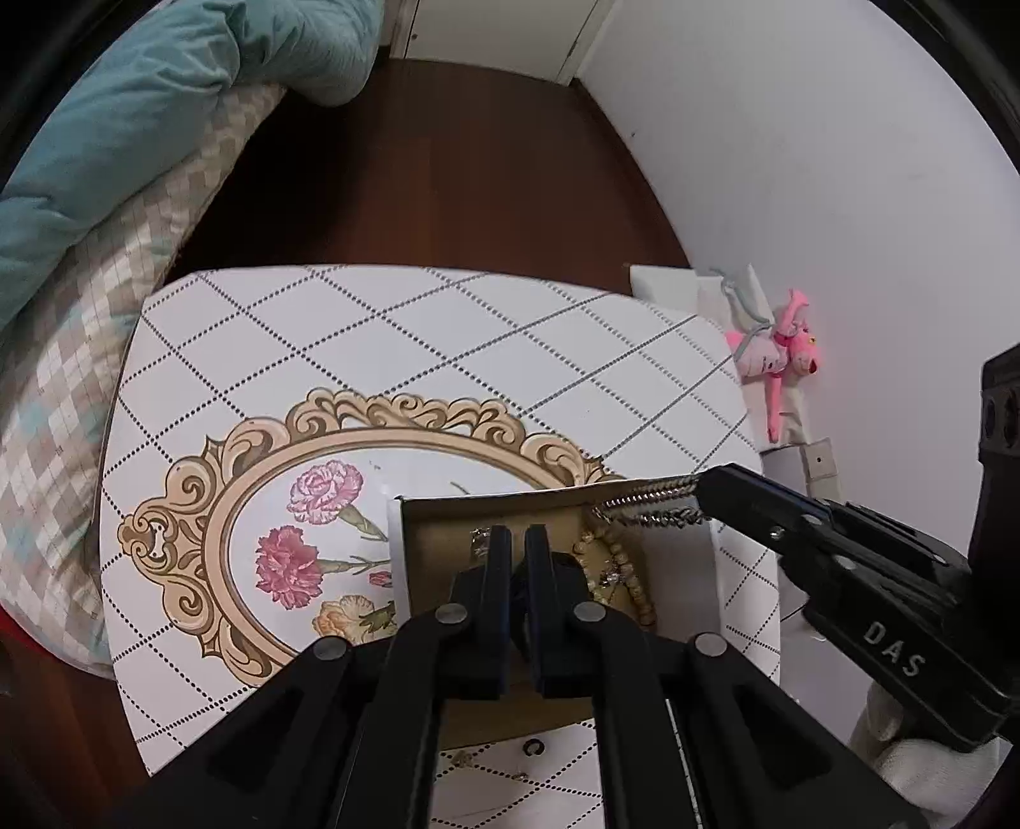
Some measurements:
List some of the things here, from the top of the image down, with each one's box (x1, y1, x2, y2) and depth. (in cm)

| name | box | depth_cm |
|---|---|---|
| pink panther plush toy | [726, 290, 819, 443] | 64.0 |
| cardboard box | [388, 479, 722, 749] | 22.3 |

